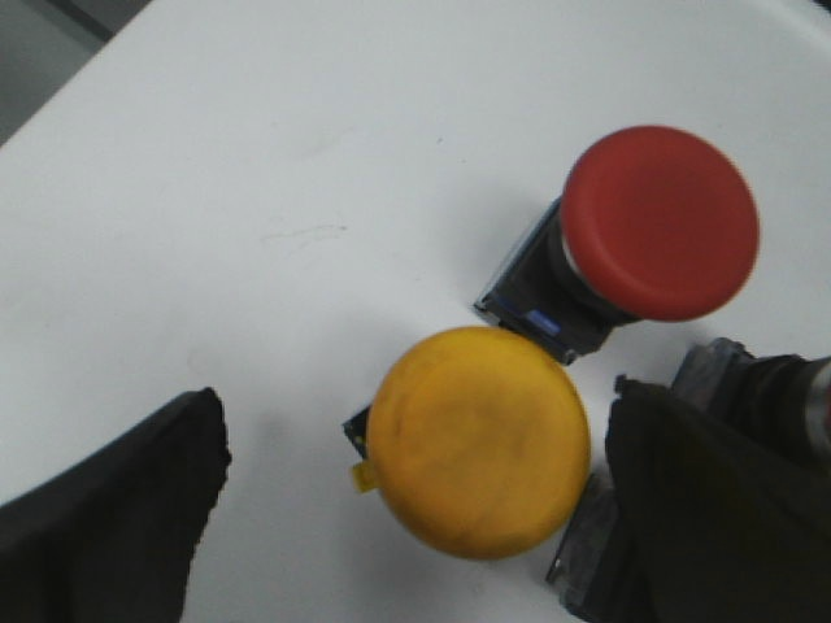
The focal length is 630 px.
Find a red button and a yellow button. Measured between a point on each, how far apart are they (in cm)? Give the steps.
Red button: pixel (658, 217), depth ~ 11.9 cm
Yellow button: pixel (477, 438), depth ~ 10.6 cm
Difference in the image plane ~ 5.2 cm
Depth difference = 11.9 - 10.6 = 1.3 cm
Distance = sqrt(difference in the image plane**2 + depth difference**2) = sqrt(5.2**2 + 1.3**2) = 5.4 cm
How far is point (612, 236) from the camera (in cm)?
11.7
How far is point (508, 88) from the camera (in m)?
0.205
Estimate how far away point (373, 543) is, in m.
0.170
